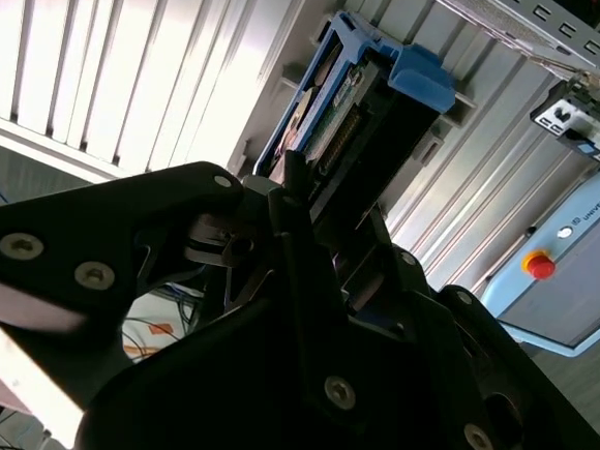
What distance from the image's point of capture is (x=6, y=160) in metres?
1.398

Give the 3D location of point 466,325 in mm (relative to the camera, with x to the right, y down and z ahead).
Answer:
(46, 28, 114)

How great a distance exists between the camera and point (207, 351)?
0.231 feet

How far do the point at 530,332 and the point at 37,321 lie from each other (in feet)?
2.196

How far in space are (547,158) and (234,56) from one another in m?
0.384

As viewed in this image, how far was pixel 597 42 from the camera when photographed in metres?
0.262

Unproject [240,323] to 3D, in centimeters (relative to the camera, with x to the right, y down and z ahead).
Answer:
(-1.1, 1.9, 7.9)

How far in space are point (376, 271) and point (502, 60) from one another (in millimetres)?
405

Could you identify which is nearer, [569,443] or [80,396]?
[80,396]

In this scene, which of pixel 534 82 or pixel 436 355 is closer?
pixel 436 355

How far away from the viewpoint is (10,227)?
2.80 inches

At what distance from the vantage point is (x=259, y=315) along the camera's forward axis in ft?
0.270

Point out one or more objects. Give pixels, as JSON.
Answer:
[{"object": "disk", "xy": [345, 118]}]

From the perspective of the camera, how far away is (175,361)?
0.066 meters

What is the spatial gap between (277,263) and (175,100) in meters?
0.412

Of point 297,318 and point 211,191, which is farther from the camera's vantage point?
point 211,191

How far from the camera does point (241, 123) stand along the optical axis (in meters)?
0.468

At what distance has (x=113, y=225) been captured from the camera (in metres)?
0.082
